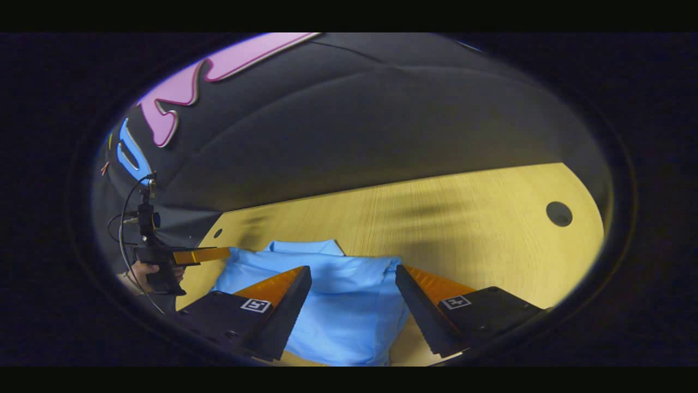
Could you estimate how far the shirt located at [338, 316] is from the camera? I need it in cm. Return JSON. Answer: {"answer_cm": 15.9}
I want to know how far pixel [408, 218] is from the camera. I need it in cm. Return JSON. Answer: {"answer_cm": 22.6}
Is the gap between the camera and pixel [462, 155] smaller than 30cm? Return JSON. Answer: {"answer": true}
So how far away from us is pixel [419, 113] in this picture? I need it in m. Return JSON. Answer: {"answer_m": 0.148}
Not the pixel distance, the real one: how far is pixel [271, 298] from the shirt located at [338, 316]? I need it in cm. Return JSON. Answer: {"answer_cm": 12.0}
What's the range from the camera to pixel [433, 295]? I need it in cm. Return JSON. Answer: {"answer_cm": 8.1}
